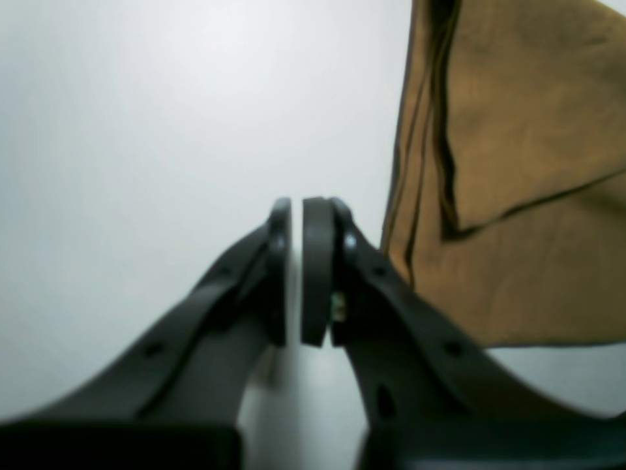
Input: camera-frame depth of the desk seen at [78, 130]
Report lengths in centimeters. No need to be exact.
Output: 12cm
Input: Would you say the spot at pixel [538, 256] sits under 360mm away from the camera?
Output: yes
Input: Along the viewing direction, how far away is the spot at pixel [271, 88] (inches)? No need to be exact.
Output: 6in
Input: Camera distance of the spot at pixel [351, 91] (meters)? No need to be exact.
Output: 0.15m
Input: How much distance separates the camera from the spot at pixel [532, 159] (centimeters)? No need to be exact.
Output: 19cm
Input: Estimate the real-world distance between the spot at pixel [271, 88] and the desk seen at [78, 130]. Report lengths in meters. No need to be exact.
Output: 0.07m
